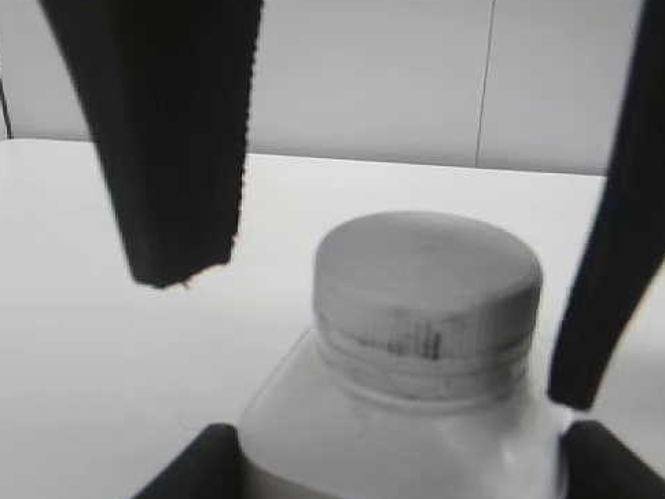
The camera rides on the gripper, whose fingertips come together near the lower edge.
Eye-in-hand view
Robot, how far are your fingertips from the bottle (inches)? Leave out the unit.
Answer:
1.1
